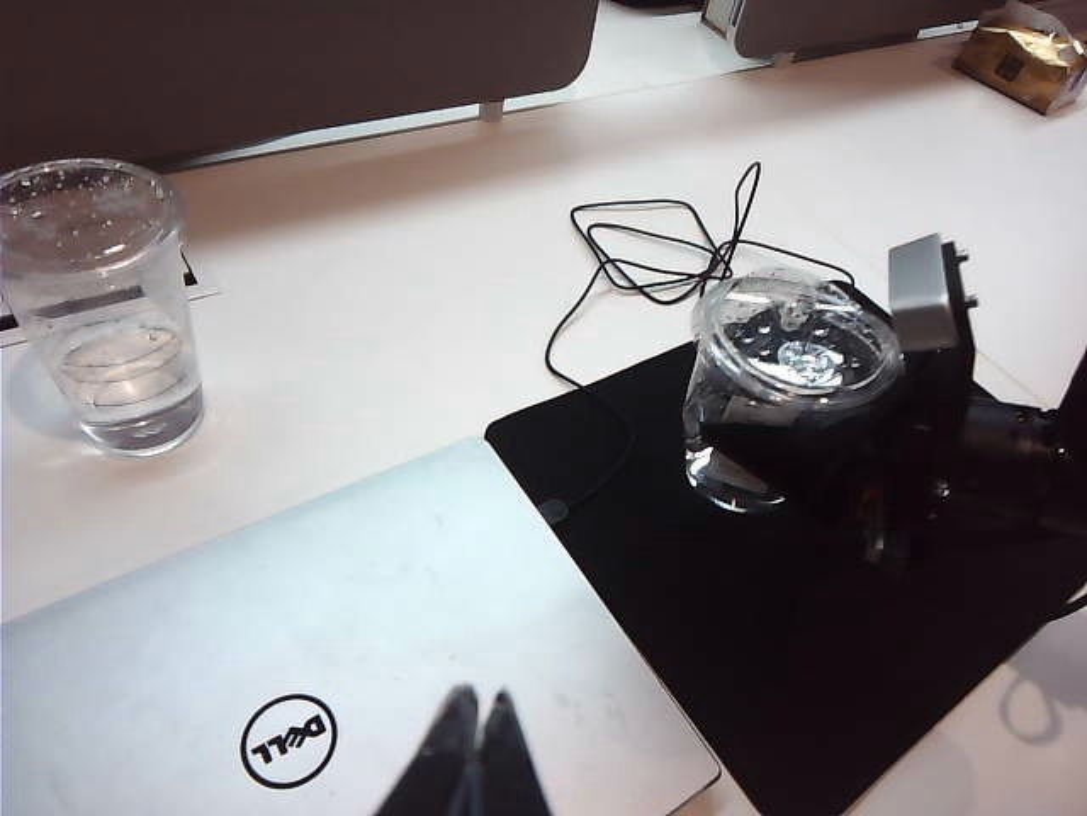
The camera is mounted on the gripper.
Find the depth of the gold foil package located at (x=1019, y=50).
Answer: approximately 37.0 inches
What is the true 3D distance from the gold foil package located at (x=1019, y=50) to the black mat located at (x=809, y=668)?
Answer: approximately 34.9 inches
